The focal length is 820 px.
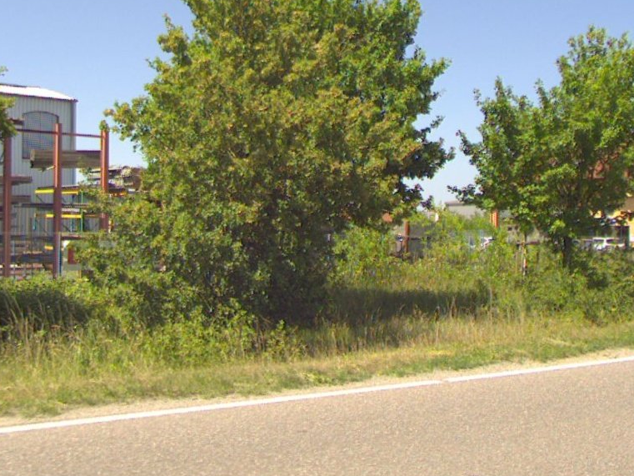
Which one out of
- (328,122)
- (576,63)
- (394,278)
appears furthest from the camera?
(394,278)

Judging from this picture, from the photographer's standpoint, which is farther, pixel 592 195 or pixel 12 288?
pixel 592 195

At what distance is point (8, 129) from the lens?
15.1m

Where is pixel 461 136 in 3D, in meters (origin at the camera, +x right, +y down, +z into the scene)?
(3.52, -2.42, 20.78)

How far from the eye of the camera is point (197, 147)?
12110 millimetres

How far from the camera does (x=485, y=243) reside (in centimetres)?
3417

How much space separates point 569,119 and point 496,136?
218 centimetres

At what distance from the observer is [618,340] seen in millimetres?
10700

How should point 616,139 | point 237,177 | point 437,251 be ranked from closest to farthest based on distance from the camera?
point 237,177, point 616,139, point 437,251

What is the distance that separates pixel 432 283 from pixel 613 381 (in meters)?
17.2

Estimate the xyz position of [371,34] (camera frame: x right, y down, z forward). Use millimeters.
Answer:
(1157, -4341, 18348)

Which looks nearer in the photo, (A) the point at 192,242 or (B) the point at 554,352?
(B) the point at 554,352

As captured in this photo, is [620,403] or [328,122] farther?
[328,122]

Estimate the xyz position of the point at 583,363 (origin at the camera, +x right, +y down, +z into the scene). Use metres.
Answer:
(2.70, 1.23, 8.86)

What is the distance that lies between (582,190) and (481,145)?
2.61m

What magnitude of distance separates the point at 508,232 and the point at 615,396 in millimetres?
26714

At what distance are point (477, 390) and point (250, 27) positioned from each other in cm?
852

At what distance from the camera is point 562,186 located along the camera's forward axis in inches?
808

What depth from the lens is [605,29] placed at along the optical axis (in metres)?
20.9

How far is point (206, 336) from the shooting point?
10.1 meters

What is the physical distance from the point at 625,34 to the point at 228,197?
1174 cm

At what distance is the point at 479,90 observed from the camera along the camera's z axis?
1965cm

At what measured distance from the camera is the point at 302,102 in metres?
12.1
